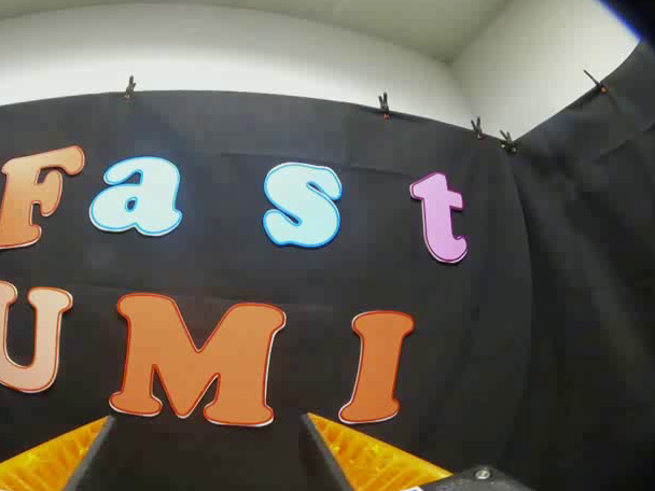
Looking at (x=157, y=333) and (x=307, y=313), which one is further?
(x=307, y=313)

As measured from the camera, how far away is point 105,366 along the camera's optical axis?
590mm

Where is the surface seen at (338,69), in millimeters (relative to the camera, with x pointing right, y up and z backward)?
(104, 809, -1278)

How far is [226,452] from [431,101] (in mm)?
1639

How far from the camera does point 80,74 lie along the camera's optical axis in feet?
2.876

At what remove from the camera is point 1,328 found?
0.531m

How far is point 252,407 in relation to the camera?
654 millimetres

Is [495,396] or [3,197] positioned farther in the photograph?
[495,396]

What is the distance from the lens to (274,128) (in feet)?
3.021

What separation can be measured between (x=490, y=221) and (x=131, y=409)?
3.562 ft

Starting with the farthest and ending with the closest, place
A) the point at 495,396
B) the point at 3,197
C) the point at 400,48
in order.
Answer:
the point at 400,48
the point at 495,396
the point at 3,197

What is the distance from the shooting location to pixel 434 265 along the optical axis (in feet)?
2.898

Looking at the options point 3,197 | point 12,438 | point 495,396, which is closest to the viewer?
point 12,438

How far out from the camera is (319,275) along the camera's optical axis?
790 millimetres

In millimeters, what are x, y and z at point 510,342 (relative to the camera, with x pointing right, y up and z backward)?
(545, -286, -877)

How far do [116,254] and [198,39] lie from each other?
1052 mm

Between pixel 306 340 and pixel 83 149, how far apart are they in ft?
2.656

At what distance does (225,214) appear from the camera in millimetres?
784

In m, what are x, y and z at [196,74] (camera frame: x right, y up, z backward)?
(-0.391, 0.686, -1.024)

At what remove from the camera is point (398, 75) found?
1.421 meters

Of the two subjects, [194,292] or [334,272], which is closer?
[194,292]

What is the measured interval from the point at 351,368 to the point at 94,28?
169.5cm

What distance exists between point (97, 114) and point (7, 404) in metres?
0.958
